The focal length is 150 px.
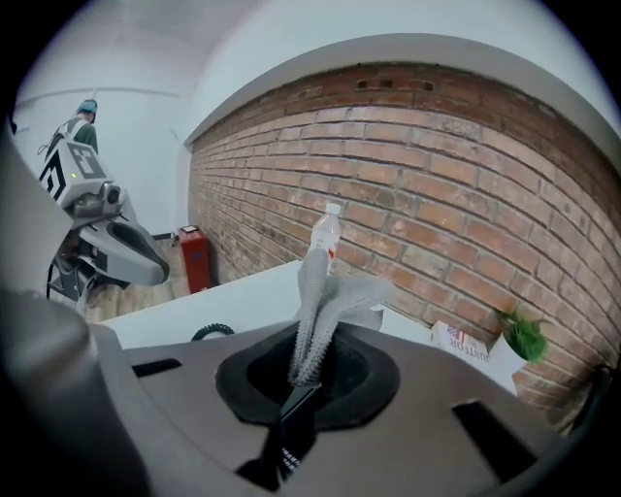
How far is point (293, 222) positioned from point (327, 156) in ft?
0.842

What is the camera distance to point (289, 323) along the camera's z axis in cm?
8.7

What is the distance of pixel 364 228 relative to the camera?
0.389 meters

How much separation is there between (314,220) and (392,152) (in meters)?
0.302

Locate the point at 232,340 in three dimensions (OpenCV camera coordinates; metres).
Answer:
(-0.041, 0.047, 0.062)

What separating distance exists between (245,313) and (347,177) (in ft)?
1.402

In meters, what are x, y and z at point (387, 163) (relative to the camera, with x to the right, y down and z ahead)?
(0.192, -0.217, 0.322)

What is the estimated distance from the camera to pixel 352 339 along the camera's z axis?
2.67 inches

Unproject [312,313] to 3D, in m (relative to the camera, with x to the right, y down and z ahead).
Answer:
(0.000, 0.040, 0.086)

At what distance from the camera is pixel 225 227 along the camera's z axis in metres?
0.921

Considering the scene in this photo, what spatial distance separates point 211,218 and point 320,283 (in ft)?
4.398

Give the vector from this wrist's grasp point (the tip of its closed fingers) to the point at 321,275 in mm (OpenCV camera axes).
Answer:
(14, -31, 12)

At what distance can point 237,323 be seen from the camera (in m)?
0.236

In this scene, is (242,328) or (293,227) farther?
(293,227)

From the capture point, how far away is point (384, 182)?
13.25 inches

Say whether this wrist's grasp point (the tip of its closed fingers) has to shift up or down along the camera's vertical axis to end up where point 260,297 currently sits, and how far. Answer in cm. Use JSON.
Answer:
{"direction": "down", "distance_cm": 6.1}

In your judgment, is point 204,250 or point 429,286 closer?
point 429,286

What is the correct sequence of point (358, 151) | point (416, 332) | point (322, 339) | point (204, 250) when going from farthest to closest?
point (204, 250) > point (358, 151) > point (416, 332) > point (322, 339)

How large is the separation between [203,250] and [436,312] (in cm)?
138.6

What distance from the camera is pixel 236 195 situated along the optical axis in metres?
0.773

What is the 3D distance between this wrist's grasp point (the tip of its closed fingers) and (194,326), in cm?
23.6

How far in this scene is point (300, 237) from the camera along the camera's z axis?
1.733 ft

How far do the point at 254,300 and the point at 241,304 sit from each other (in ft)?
0.103

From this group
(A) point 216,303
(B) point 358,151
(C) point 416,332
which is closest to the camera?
(A) point 216,303

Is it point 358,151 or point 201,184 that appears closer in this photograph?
point 358,151

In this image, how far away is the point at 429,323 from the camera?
12.18 inches

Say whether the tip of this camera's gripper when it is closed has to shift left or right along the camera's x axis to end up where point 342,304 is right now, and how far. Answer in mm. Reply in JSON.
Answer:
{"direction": "right", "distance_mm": 27}
